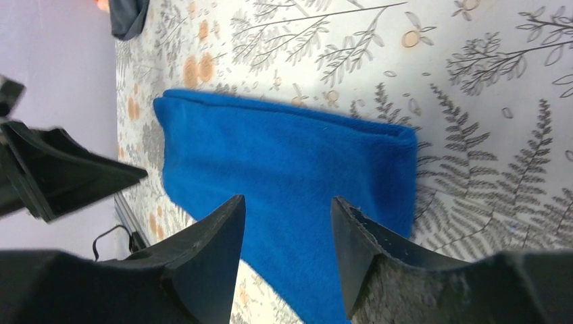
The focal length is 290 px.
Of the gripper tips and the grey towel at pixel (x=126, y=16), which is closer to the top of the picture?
the grey towel at pixel (x=126, y=16)
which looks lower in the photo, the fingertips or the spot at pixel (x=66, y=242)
the spot at pixel (x=66, y=242)
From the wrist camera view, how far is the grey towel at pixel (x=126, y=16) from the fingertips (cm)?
44.7
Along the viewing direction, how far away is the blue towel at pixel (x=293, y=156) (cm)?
21.3
